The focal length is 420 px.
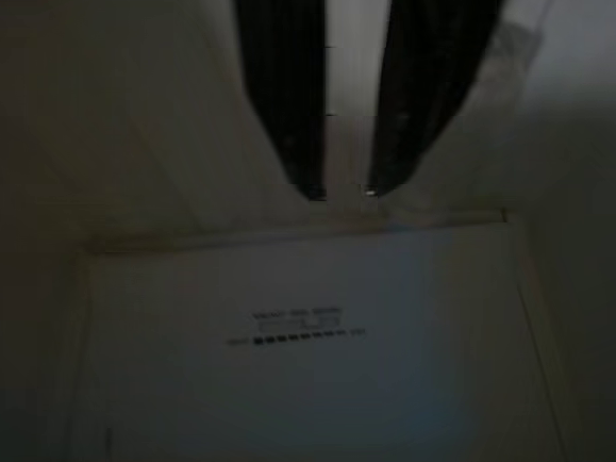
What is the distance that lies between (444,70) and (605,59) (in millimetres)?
178

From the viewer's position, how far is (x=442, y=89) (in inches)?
2.91

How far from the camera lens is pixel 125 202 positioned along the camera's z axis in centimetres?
29.1

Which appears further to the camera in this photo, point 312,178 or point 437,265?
point 437,265

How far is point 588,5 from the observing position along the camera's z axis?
17.1 centimetres

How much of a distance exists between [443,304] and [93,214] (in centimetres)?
26.6

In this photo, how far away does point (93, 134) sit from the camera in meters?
0.229

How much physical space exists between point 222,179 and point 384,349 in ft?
0.551

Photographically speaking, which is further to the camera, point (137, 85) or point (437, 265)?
point (437, 265)

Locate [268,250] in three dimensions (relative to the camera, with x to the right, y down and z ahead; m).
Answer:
(-0.032, 0.016, 0.340)

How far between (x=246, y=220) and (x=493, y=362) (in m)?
0.211

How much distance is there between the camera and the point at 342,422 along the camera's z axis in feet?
0.954

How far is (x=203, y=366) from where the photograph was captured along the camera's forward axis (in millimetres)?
309

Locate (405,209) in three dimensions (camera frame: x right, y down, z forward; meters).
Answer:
(0.075, -0.017, 0.324)

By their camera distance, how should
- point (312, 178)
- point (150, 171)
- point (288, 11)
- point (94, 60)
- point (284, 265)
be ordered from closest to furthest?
point (288, 11), point (312, 178), point (94, 60), point (150, 171), point (284, 265)

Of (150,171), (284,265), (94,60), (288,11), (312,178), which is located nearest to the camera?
(288,11)

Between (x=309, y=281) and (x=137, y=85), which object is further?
(x=309, y=281)

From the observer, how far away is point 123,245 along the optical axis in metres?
0.340

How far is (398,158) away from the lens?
85 millimetres

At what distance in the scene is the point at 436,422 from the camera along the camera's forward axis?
0.950 ft

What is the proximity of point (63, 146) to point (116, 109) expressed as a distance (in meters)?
0.048

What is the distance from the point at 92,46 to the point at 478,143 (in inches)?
8.23

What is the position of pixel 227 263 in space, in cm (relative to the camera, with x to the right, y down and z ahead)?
(-6.5, 2.6, 33.9)
